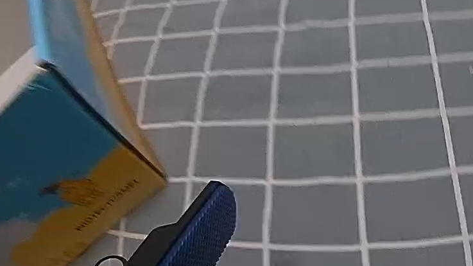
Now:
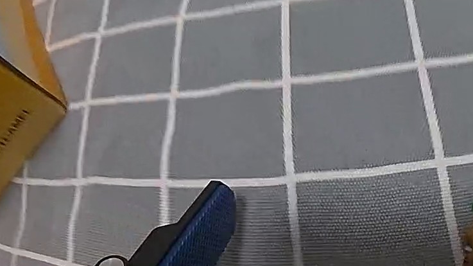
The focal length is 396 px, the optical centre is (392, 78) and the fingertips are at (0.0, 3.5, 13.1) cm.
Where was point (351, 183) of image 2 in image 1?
[405, 250]
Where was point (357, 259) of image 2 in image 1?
out of view
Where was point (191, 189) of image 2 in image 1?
[288, 250]
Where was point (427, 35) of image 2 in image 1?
[458, 148]
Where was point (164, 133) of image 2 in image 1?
[264, 210]
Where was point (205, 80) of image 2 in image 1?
[295, 173]
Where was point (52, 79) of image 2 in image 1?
[151, 154]
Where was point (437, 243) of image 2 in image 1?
out of view
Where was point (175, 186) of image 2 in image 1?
[275, 249]
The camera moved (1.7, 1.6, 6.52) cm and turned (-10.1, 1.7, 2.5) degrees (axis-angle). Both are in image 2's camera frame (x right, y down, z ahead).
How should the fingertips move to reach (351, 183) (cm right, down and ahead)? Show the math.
In image 1: (405, 250)
Lens distortion: too large to triangulate
Depth by eye ≈ 12.4 cm
Right of the camera = (x - centre x) * depth / focal length = (351 - 392) * 12.4 / 396 = -1.3 cm
Down from the camera = (y - centre y) * depth / focal length = (183 - 78) * 12.4 / 396 = 3.3 cm
Offset = (right, down, depth) - fingertips = (-1.3, 3.3, 12.4) - (0.0, 3.5, 13.1) = (-1.3, -0.2, -0.7) cm
Would the fingertips close on that exact spot? yes
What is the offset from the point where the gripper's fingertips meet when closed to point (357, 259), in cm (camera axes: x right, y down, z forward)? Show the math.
In image 1: out of view, so can't triangulate
Depth by eye ≈ 11.2 cm
Right of the camera ≈ -1.1 cm
Down from the camera ≈ 5.6 cm
Offset = (right, down, depth) - fingertips = (-1.1, 5.6, 11.2) - (0.0, 3.5, 13.1) = (-1.1, 2.1, -1.9) cm
Would the fingertips close on that exact spot? maybe
